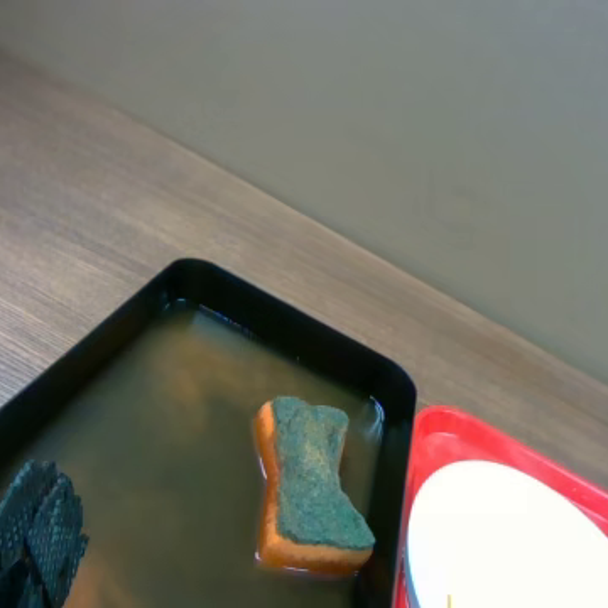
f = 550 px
Teleop check: in the wrist view, should I jog up or down to line up with the white plate seen at 507,541, and how far?
8.7 inches down.
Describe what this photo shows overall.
A black tray of murky liquid sits on a wood-grain surface next to a plain grey wall, with a two-tone sponge resting in the liquid. To its right is a red tray holding a white rounded object that looks like a plate. A dark, textured gripper finger shows at the lower left edge.
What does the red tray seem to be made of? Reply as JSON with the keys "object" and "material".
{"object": "red tray", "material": "plastic"}
Align with the white plate seen at 507,541: left or right?
Right.
